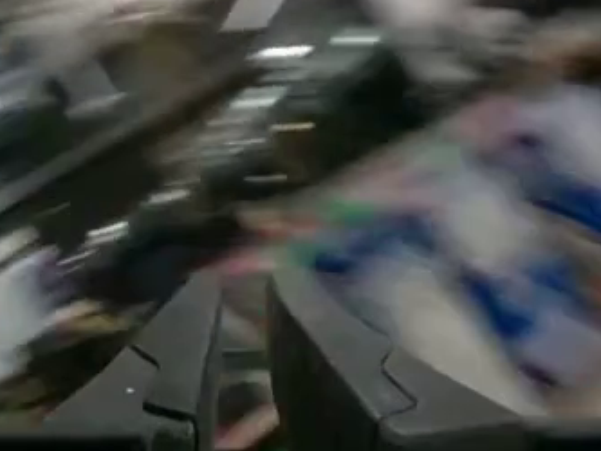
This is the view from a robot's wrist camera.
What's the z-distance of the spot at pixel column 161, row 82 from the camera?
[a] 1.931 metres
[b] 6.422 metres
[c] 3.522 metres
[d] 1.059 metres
[c] 3.522 metres
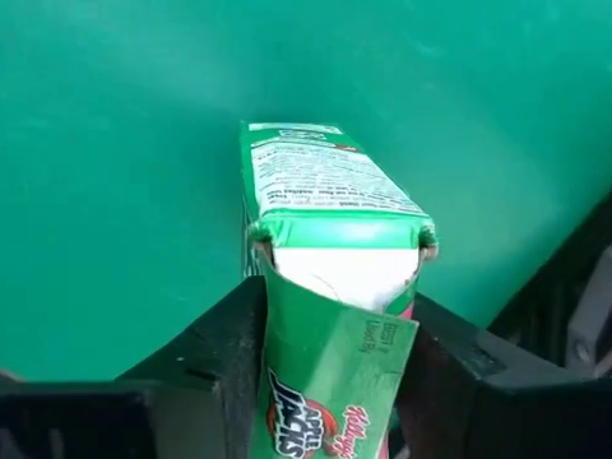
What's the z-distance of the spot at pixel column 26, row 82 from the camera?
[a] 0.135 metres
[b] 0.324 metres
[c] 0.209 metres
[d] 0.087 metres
[c] 0.209 metres
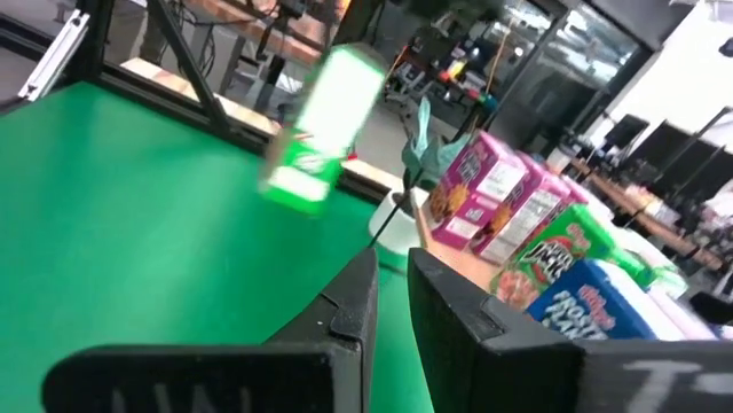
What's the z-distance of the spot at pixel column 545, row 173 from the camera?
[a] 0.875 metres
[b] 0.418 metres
[b] 0.418 metres
